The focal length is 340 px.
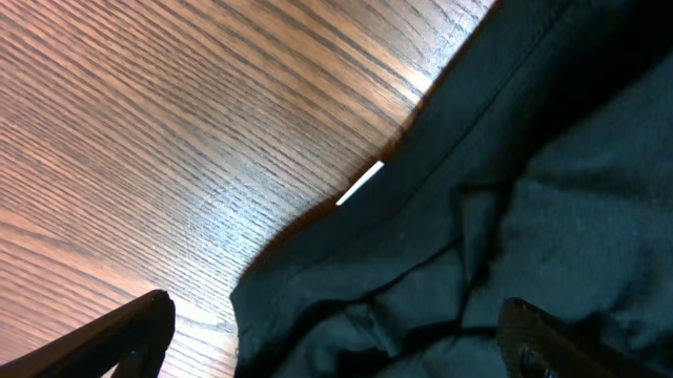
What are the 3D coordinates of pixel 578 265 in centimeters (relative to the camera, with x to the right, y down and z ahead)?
(11.1, 3.5, 15.6)

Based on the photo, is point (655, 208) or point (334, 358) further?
point (334, 358)

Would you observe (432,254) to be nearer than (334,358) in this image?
Yes

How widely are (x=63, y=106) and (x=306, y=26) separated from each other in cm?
10.9

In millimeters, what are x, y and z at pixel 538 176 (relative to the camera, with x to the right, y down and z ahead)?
(86, -6, 145)

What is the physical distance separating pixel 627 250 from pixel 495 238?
56 millimetres

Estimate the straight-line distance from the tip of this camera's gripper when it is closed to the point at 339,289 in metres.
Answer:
0.08

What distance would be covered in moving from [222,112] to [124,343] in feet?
0.31

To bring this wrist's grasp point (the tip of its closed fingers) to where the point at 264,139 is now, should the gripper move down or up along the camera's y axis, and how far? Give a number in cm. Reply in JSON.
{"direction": "up", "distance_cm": 5.5}

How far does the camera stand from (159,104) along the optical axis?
0.14 meters

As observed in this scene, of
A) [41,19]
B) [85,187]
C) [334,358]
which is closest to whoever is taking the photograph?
[41,19]

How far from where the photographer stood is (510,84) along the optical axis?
131mm

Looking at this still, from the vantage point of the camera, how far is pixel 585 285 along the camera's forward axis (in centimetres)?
16.0

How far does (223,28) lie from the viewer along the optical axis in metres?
0.13

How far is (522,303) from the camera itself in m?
0.09

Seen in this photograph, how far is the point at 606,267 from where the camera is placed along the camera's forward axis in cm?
15.5

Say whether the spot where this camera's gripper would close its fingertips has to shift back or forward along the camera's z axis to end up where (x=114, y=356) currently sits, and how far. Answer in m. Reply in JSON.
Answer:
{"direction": "back", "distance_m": 0.024}

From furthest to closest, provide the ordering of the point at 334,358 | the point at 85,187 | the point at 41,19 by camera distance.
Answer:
the point at 334,358
the point at 85,187
the point at 41,19

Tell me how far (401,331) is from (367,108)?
0.12m

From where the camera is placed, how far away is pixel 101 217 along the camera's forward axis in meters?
0.17

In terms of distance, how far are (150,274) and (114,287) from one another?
0.081 feet

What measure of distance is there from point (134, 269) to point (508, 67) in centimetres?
19.8

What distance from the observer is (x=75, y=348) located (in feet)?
0.20

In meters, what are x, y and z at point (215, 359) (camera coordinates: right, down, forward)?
(-0.073, 0.101, 0.201)

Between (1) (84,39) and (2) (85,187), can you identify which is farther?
(2) (85,187)

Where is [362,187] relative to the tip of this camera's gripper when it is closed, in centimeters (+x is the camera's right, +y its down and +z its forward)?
(1.2, -3.5, 5.5)

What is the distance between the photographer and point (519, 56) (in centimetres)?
12.6
